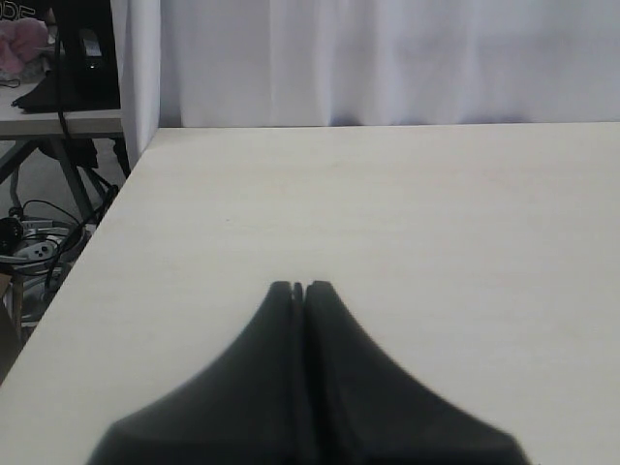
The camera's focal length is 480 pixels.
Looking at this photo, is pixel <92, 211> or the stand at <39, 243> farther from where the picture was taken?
stand at <39, 243>

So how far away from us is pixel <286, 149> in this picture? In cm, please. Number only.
62.0

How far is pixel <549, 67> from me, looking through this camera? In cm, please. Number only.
62.1

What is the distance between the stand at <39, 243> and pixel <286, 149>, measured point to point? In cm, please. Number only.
93.6

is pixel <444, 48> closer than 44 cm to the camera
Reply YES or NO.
NO

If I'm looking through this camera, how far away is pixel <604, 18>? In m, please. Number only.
0.590

